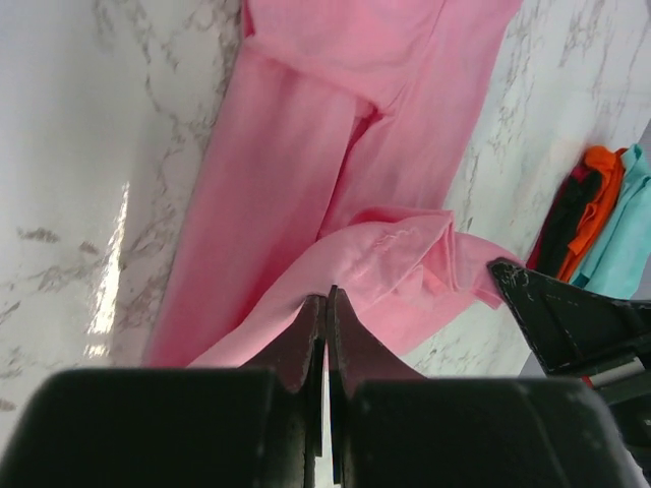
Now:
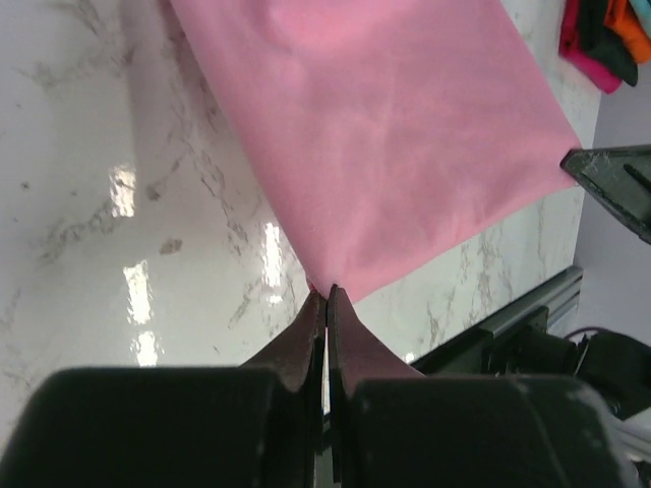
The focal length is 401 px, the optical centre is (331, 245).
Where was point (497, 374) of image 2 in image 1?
on the gripper
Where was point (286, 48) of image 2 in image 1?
hidden
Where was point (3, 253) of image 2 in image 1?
out of view
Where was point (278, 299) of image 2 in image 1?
out of view
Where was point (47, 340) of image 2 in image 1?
out of view
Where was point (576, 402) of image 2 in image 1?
on the gripper
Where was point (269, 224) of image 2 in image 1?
hidden
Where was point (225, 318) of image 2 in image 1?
out of view
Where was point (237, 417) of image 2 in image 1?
on the gripper
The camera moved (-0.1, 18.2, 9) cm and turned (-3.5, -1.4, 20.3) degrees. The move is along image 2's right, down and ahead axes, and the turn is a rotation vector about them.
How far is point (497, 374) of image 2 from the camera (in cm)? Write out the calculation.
In image 1: it moves with the camera, so can't triangulate
Depth by eye ~ 3.4 cm
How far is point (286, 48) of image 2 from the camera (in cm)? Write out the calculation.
In image 1: hidden, so can't triangulate
Depth by eye ~ 18.5 cm
